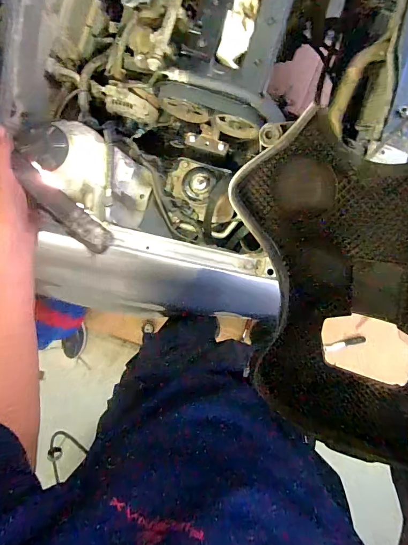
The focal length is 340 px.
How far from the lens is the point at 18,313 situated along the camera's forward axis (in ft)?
1.326

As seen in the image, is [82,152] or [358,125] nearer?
[82,152]

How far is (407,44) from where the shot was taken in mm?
660

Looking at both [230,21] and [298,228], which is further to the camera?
[230,21]

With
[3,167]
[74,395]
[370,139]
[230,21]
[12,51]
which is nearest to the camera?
[3,167]

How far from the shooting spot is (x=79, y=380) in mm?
1607

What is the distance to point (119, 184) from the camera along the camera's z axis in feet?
2.314

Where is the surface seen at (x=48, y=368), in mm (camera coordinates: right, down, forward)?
(-679, 405, 1544)

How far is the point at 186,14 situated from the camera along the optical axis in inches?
26.64

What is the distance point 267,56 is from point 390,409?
2.166 feet

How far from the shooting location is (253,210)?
0.419 m

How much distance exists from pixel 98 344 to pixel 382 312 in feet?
4.668

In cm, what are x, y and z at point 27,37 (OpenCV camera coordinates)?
(-32.9, -43.9, 57.0)

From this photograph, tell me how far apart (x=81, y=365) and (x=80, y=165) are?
1.204 metres

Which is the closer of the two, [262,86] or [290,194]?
[290,194]

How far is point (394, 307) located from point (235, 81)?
0.510m

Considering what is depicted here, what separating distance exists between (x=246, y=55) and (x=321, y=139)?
0.409 meters

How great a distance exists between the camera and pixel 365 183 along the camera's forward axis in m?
0.357

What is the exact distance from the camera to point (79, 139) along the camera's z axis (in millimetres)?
610

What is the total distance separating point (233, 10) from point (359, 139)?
419 mm

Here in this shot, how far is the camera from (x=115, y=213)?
0.764m

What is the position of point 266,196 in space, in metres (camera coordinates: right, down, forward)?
(0.077, -0.096, 0.409)

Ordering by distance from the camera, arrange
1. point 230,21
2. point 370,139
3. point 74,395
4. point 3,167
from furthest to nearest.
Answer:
point 74,395
point 370,139
point 230,21
point 3,167
